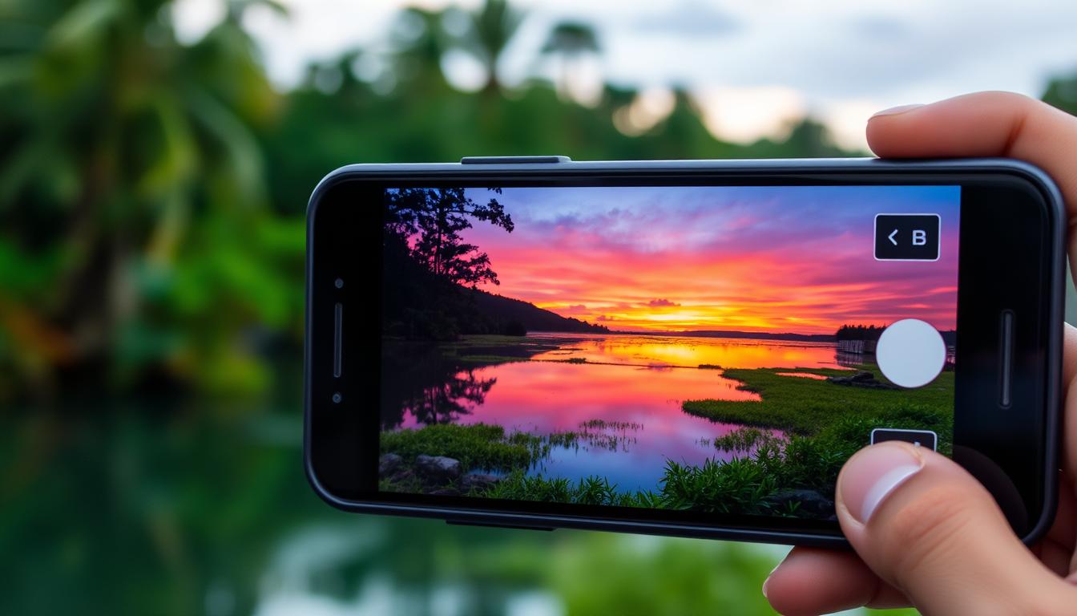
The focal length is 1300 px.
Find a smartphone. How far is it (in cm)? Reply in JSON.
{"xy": [676, 340], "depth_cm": 24.8}
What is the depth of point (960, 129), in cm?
24.4
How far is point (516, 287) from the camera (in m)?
0.25
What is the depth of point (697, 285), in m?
0.25
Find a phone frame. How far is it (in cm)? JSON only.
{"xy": [735, 172], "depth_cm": 24.3}
